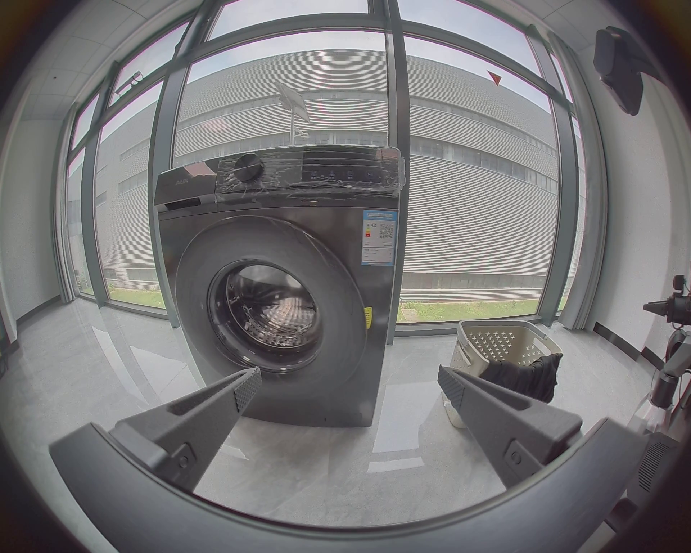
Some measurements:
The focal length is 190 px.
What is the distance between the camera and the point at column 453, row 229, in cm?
about 100.6 cm
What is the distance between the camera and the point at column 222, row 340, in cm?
about 43.9 cm
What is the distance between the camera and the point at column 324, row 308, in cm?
about 38.4 cm
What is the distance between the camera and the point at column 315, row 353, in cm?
about 43.8 cm
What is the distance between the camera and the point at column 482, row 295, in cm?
about 114.5 cm
